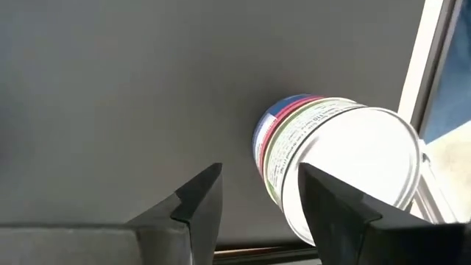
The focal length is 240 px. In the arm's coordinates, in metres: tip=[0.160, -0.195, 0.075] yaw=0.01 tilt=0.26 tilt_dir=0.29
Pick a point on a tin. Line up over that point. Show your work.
Tin: at (331, 132)
Where the gripper would land: (225, 132)
Offset right in the picture ~ 0.040 m
Offset up in the picture ~ 0.017 m
Picture right, in the arm's axes = (cos(yaw), sin(yaw)) = (cos(0.01), sin(0.01)) = (1.000, 0.010)
Picture up, in the arm's axes = (-sin(yaw), cos(yaw)) = (-0.010, 1.000)
Move = offset right * picture right + offset up * picture up = 0.040 * (1.000, 0.010) + 0.017 * (-0.010, 1.000) = (0.040, 0.017) m
Goal = tip + move = (0.160, -0.195) + (0.040, 0.017) = (0.200, -0.178) m
Distance to move = sqrt(0.040**2 + 0.017**2) = 0.043 m
Already lined up (within 0.02 m)? 0.043 >= 0.02, so no
